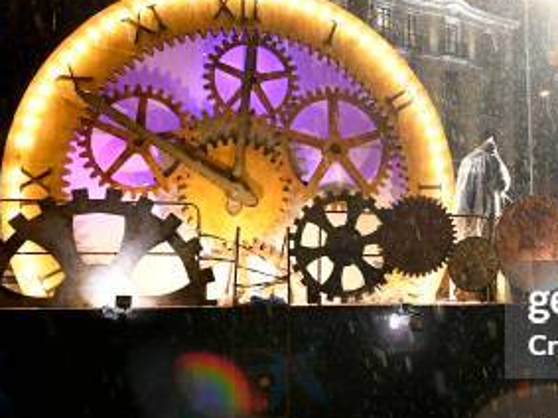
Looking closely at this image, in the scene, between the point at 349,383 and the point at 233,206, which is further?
the point at 233,206

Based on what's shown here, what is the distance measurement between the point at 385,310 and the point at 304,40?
3.53 m

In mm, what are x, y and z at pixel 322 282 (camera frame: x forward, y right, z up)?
(7573, 423, -706)

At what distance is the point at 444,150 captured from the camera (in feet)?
29.1

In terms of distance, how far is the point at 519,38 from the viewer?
169 feet

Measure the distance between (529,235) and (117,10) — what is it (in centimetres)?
497

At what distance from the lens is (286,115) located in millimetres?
8799

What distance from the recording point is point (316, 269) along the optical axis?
8494 millimetres

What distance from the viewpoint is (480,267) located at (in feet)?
24.2

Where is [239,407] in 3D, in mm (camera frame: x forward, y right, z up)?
(6665, -309, -1633)

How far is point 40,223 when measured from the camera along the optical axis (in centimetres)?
707

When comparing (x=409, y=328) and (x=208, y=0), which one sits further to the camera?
(x=208, y=0)

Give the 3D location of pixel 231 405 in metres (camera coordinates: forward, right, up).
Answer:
(6.67, -0.37, -1.62)

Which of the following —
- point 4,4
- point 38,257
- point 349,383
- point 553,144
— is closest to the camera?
point 349,383

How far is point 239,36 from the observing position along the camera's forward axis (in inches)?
349

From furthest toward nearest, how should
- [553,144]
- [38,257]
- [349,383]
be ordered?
[553,144] > [38,257] > [349,383]

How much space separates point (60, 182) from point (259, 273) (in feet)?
7.56

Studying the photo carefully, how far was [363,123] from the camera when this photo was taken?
8.92m

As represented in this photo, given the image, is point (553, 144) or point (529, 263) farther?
point (553, 144)

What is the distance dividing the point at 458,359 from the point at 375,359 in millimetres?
810

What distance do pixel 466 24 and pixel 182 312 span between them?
1790 inches

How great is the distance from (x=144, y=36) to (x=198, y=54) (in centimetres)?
58

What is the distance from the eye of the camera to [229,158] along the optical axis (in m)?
8.61
